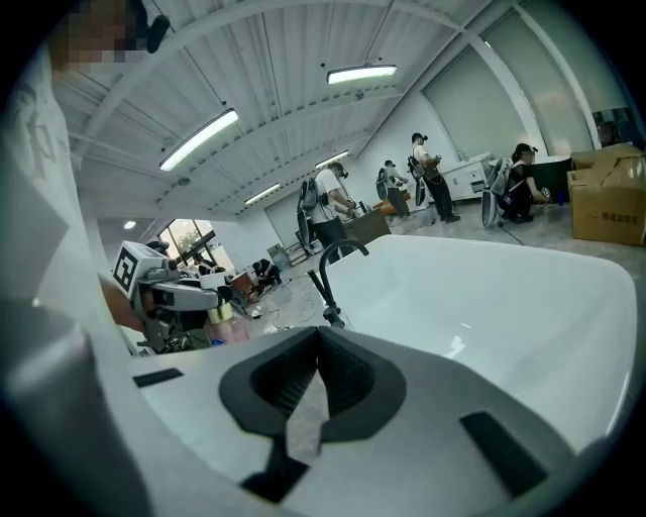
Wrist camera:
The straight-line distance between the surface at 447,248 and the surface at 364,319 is 2.6 feet.
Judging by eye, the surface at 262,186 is 13.8 feet from the camera.
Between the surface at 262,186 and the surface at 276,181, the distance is 1.4 feet.
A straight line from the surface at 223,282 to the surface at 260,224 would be 16.4 feet long.
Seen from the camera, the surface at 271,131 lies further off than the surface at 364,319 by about 3.2 feet.
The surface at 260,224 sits 15.4 feet from the camera.
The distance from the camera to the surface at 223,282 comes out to 0.6 feet.
